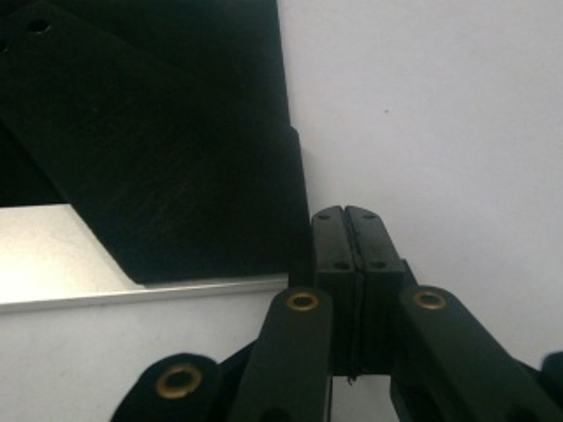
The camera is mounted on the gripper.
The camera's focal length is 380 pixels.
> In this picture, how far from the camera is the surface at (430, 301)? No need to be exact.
7 centimetres
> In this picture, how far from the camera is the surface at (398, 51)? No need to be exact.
16 centimetres
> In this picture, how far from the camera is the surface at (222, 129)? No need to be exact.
12 centimetres
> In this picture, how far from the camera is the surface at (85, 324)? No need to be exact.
10 centimetres
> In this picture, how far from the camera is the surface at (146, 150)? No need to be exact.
11 centimetres
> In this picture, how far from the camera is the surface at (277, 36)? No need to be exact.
16 centimetres
